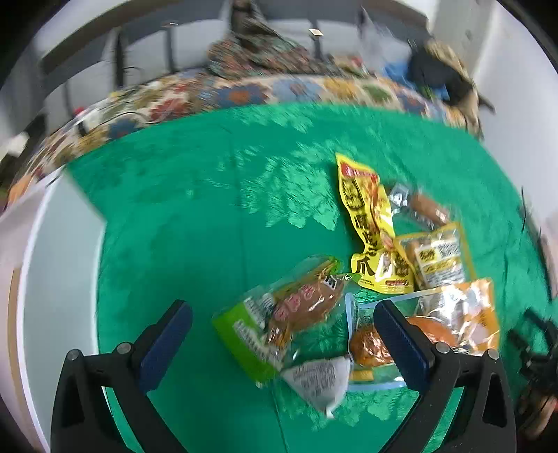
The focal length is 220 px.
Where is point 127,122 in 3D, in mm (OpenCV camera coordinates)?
(-466, -352, 455)

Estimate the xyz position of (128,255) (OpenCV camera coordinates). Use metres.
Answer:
(-0.160, 0.017, 0.184)

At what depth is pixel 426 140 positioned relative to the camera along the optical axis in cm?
32.2

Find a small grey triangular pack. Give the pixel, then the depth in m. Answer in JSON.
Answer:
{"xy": [319, 381], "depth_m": 0.128}

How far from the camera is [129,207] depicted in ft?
0.699

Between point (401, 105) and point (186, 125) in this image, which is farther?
point (401, 105)

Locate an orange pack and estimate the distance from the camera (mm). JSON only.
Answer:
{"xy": [453, 313], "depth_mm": 142}

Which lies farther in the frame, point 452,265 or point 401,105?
point 401,105

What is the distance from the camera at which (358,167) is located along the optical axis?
0.793 feet

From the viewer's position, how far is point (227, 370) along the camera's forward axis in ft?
0.468

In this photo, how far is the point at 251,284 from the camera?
0.179 metres

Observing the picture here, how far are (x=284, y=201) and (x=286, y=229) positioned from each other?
0.035 m

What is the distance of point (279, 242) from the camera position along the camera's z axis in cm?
20.0

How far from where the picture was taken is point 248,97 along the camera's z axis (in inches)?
19.90

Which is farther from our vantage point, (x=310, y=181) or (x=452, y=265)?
(x=310, y=181)

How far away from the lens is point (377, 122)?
32.9 cm

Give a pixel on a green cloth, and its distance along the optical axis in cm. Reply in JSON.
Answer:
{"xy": [195, 226], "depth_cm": 20.4}

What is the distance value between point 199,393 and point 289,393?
0.072 m

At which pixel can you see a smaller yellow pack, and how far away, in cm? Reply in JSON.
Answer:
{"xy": [437, 259], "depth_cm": 16.6}

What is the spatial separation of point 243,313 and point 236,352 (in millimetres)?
32

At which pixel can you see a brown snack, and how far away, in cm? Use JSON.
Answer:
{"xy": [279, 320], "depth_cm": 15.1}

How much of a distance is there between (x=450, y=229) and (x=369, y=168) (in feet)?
0.419
